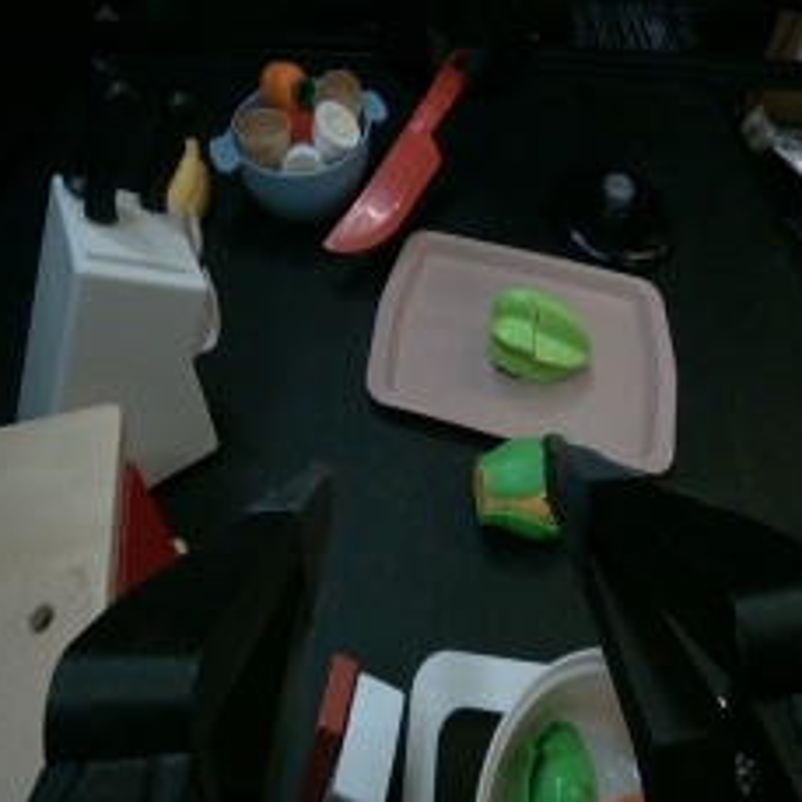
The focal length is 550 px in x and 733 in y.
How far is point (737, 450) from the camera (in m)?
0.43
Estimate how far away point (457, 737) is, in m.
0.31
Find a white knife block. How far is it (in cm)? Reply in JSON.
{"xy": [124, 313], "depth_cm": 30.5}
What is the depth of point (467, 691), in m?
0.32
